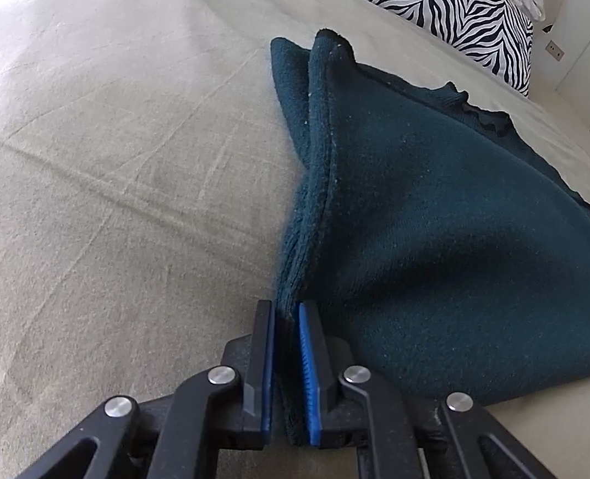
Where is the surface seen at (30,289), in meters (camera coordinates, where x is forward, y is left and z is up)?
(0.080, 0.081, -0.017)

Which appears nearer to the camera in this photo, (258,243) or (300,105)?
(258,243)

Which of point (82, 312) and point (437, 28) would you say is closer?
point (82, 312)

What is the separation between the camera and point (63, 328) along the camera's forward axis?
0.079m

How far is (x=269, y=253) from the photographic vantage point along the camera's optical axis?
121mm

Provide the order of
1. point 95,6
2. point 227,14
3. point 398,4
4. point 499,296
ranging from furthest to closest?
point 398,4 > point 227,14 > point 95,6 > point 499,296

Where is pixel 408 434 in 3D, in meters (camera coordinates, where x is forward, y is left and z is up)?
(0.058, -0.023, -0.040)

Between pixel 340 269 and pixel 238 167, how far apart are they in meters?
0.059

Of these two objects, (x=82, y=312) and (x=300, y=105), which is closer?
(x=82, y=312)

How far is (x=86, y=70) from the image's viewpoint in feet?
0.451

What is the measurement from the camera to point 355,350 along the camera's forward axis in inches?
4.49

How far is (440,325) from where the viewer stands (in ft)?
0.443

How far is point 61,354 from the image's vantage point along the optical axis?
7.6cm

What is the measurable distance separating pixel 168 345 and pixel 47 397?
41mm

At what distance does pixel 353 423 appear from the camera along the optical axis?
2.65 inches

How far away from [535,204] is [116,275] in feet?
0.939

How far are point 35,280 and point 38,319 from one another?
0.013 meters

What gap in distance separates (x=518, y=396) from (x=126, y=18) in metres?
0.335

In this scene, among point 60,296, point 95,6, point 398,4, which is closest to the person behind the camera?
point 60,296

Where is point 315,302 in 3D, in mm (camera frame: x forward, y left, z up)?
(112, -7, -21)

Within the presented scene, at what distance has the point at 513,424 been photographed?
118 mm

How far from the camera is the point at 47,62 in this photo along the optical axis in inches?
5.15

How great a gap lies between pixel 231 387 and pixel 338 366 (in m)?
0.029
